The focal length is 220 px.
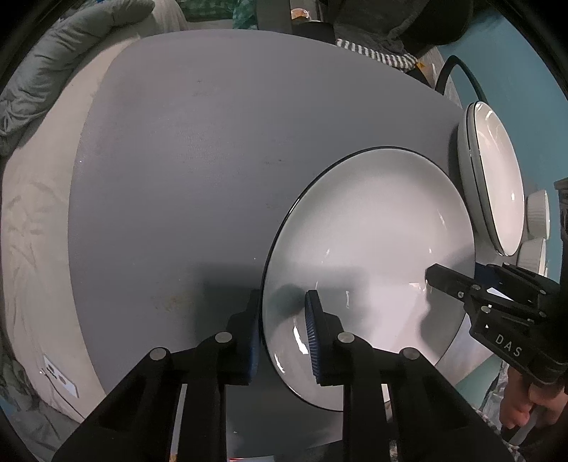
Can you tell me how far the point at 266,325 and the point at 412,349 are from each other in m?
0.07

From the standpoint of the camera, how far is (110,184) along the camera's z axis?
10.5 centimetres

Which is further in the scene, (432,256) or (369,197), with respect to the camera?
(432,256)

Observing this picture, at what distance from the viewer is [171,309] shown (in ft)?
0.39

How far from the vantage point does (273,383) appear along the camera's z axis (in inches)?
5.29

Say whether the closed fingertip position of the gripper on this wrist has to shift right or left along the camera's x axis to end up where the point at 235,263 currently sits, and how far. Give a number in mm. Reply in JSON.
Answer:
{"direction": "left", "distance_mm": 28}

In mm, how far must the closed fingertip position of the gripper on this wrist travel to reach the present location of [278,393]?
82

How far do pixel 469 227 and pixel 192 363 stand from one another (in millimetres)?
186

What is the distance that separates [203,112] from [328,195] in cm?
9.4

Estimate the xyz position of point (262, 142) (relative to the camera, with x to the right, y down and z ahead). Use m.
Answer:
(-0.012, -0.059, 0.124)

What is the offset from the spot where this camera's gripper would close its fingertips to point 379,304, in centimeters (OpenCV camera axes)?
(6.5, 0.9, 0.2)

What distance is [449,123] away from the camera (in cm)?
16.3

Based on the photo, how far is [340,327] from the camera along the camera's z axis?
0.08 metres

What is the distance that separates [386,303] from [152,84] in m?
0.23

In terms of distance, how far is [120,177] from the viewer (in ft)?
0.35

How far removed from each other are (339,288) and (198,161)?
11.3 cm

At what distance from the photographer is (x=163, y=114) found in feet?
0.36

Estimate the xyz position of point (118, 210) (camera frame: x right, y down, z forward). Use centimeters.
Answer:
(-10.3, -1.8, 10.7)

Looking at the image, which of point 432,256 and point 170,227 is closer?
point 170,227

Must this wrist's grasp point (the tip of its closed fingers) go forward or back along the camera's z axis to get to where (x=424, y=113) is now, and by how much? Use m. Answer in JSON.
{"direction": "forward", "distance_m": 0.022}

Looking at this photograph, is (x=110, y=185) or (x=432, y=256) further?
(x=432, y=256)

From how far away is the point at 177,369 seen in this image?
63 mm

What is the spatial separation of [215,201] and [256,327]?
0.243 ft

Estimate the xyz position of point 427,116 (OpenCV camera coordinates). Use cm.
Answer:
(14.1, -12.0, 15.4)

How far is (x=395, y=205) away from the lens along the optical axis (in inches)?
4.81
